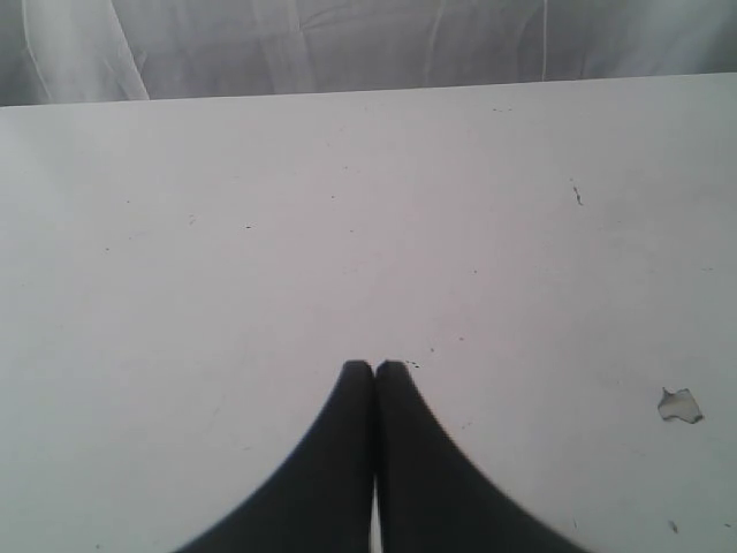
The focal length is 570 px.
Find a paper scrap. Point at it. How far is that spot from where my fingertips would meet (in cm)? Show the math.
Where the fingertips would meet: pixel (374, 402), depth ~ 12.0 cm
Paper scrap: pixel (681, 403), depth ~ 30.0 cm
Ahead = object depth - fingertip depth = 30.0 - 12.0 = 18.0 cm
Right of the fingertips ~ 16.3 cm
Down from the fingertips ~ 4.8 cm
Total distance = sqrt(ahead**2 + right**2 + down**2) = sqrt(18.0**2 + 16.3**2 + 4.8**2) = 24.8 cm
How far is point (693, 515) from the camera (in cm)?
25.2
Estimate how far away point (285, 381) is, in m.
0.331
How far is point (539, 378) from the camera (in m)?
0.319
